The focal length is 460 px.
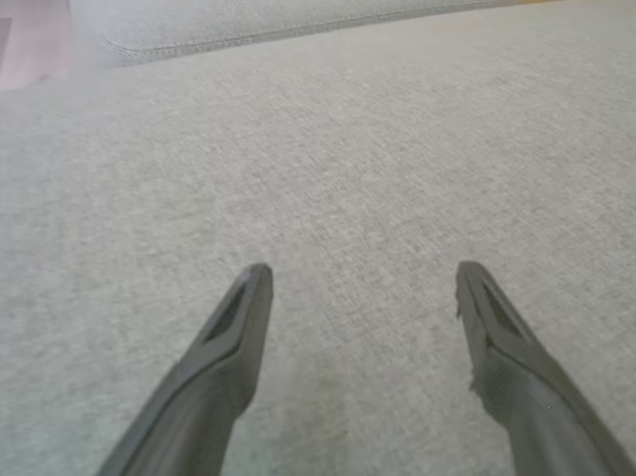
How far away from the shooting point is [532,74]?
0.756ft

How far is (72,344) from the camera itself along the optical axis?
11.9 cm

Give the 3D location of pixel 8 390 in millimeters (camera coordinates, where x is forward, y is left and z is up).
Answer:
(111, 71, -35)

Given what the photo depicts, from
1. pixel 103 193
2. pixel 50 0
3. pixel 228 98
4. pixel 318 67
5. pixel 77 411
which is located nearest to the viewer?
pixel 77 411

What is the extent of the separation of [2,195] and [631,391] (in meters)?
0.205

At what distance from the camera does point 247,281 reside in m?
0.098

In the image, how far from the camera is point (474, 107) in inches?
7.98

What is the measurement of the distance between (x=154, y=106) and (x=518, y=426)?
0.685ft

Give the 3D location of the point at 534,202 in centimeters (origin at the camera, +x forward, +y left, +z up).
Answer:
(15.0, -7.3, 1.2)

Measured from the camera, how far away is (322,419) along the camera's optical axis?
3.99 inches

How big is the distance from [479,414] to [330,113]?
14.4 centimetres

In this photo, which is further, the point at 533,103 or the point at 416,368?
the point at 533,103

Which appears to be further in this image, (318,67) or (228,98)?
(318,67)

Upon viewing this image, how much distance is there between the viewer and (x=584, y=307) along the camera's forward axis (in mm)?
119

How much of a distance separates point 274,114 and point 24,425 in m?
0.148

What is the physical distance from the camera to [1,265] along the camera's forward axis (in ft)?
0.467

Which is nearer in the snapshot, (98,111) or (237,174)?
(237,174)

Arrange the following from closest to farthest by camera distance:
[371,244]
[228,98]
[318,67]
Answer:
[371,244]
[228,98]
[318,67]

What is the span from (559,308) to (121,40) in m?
0.501

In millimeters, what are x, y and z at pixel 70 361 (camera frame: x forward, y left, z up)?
(116, 59, -30)

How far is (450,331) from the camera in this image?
0.378 feet

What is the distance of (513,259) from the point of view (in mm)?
132

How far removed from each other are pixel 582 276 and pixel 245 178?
0.376 ft
